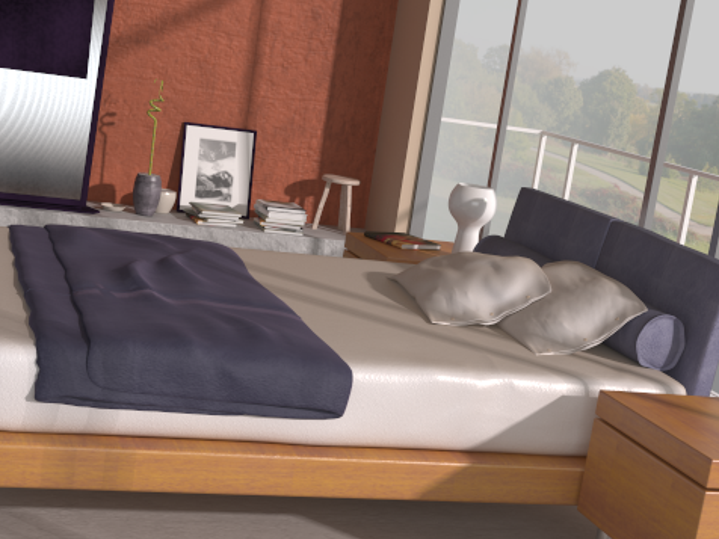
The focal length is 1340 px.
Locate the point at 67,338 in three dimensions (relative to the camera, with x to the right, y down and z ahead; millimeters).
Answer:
(-796, 190, 3645)

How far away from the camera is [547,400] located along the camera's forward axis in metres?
4.08

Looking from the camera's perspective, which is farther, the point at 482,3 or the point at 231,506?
the point at 482,3

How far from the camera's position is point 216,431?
3787 millimetres

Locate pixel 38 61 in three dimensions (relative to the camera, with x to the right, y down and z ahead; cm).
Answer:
(-179, -116, 752)

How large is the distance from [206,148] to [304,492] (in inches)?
187

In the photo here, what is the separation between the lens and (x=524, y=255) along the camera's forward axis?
5307 mm

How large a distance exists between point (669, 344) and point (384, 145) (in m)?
4.36

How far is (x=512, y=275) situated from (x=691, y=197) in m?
2.33

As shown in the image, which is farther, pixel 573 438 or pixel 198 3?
pixel 198 3

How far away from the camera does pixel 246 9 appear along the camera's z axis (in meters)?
8.25

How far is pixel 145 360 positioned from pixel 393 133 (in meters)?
4.93

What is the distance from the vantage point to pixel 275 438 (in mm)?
3849

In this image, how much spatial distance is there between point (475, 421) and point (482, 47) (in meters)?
21.9

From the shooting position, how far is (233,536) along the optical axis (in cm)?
394

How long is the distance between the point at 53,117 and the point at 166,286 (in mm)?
3480

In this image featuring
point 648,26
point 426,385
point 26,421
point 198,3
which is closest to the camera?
point 26,421

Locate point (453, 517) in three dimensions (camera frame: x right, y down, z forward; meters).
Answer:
(0.31, 0.82, 4.39)

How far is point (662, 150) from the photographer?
18.3ft

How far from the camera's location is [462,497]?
3.99 m

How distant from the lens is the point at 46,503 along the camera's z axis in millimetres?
3984

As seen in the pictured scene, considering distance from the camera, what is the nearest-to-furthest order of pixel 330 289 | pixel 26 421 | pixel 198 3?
1. pixel 26 421
2. pixel 330 289
3. pixel 198 3
